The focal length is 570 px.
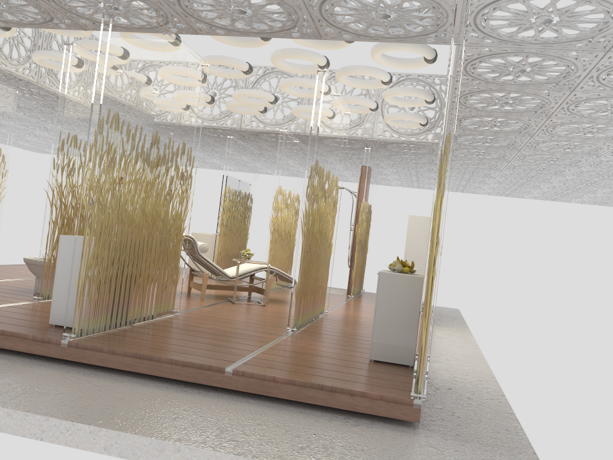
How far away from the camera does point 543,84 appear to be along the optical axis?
5924 mm

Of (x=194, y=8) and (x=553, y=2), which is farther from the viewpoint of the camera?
(x=194, y=8)

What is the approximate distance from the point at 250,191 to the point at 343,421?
8492 mm

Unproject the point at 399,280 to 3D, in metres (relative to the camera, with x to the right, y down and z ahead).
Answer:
(0.75, 0.40, 4.59)

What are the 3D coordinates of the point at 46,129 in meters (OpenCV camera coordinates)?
(-6.20, -2.39, 13.60)

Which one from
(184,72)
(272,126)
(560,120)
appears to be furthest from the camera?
(272,126)

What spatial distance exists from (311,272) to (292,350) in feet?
4.51

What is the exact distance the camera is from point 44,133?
14.4 meters

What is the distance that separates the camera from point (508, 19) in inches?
174

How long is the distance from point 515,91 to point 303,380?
13.9 feet

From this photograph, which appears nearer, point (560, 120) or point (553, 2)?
point (553, 2)

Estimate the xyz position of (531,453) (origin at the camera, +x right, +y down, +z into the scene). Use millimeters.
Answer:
(1311, 1300, 3337)

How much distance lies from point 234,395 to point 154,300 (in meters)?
1.83

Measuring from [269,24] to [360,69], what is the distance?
6.88 ft

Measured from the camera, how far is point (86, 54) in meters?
5.93

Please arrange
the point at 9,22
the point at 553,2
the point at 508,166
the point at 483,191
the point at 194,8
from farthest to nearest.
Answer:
the point at 483,191
the point at 508,166
the point at 9,22
the point at 194,8
the point at 553,2

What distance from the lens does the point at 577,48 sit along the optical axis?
4.84 m

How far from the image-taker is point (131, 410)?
3.28 metres

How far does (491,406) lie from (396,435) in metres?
1.28

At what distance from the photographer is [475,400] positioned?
14.5 feet

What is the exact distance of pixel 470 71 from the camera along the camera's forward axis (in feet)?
18.9

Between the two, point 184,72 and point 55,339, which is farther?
point 184,72

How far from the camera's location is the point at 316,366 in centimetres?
422
